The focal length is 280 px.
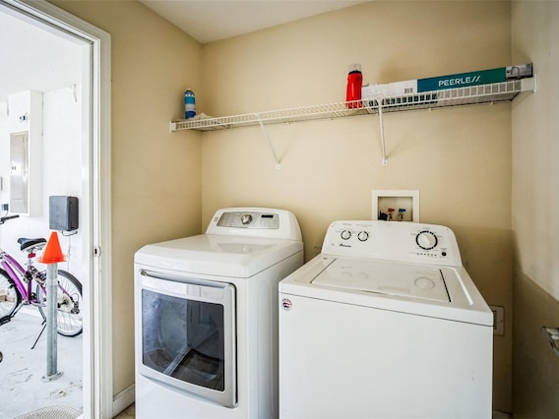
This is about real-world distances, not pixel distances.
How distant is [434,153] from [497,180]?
34cm

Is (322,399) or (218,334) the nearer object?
(322,399)

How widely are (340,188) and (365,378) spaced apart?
3.67ft

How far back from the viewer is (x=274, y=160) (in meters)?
2.00

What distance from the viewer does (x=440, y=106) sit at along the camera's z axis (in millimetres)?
1551

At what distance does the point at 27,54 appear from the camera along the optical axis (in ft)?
7.01

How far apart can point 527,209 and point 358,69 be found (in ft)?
3.58

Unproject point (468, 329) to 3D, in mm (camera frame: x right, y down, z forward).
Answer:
(590, 376, 851)

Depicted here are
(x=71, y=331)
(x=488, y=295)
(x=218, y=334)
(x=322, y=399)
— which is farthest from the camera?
(x=71, y=331)

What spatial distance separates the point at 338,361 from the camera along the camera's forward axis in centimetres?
102

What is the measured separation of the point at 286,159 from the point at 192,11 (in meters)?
1.15

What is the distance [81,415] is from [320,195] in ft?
6.42

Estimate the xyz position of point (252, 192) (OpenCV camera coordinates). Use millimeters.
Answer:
(-204, -130, 2084)

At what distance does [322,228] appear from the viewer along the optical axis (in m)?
1.87

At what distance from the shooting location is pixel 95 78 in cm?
149

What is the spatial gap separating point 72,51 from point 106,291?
6.08ft

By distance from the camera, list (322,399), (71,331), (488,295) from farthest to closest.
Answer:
(71,331), (488,295), (322,399)

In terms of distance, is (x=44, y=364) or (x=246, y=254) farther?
(x=44, y=364)

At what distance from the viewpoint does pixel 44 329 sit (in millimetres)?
2774

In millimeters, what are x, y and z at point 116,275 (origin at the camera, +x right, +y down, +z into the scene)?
(-936, 382, 1594)

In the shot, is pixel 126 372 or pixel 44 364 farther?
pixel 44 364

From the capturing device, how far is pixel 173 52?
1.96 metres

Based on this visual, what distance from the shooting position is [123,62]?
5.31ft
